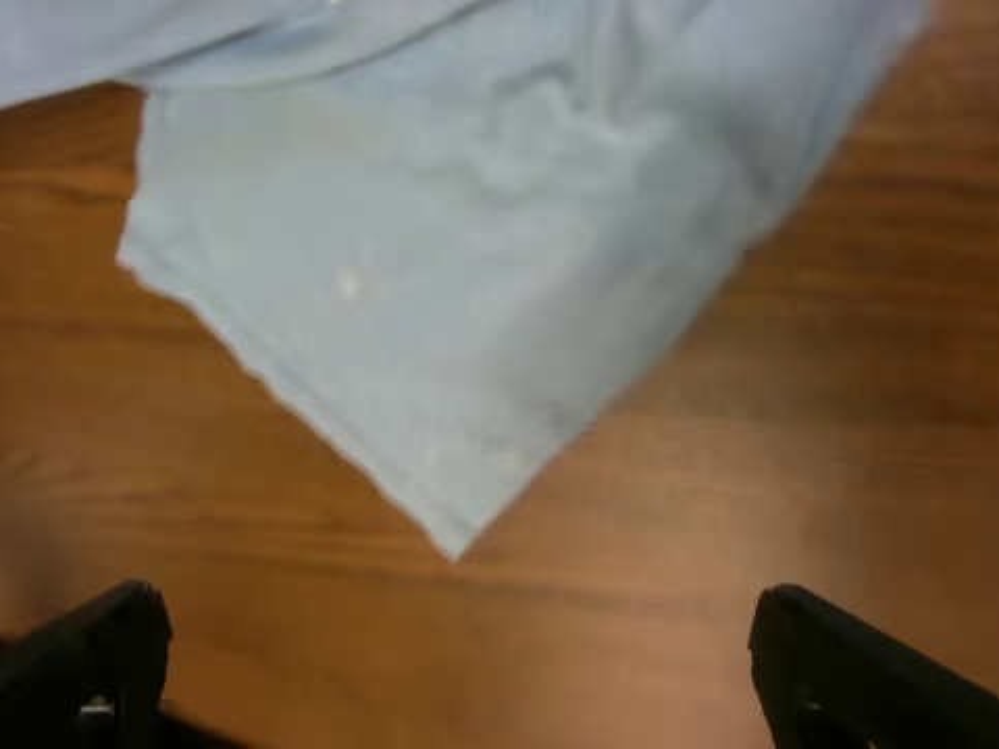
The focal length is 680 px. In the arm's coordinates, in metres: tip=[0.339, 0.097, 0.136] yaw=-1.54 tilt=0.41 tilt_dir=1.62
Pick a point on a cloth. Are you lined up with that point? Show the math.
Cloth: at (448, 225)
Spot straight below the gripper: (641, 310)
Gap right in the image ~ -0.067 m
Gap up in the image ~ 0.020 m
Image right, in the arm's axes = (cos(yaw), sin(yaw)) = (cos(-1.54), sin(-1.54)) = (0.031, -1.000)
Image up, in the arm's axes = (-sin(yaw), cos(yaw)) = (1.000, 0.031)
Move = gap right * image right + gap up * image up = -0.067 * (0.031, -1.000) + 0.020 * (1.000, 0.031) = (0.018, 0.068) m
Target = tip + move = (0.339, 0.097) + (0.018, 0.068) = (0.357, 0.165) m
Distance to move = sqrt(0.018**2 + 0.068**2) = 0.070 m
Lined up (within 0.02 m)? 0.070 >= 0.02, so no
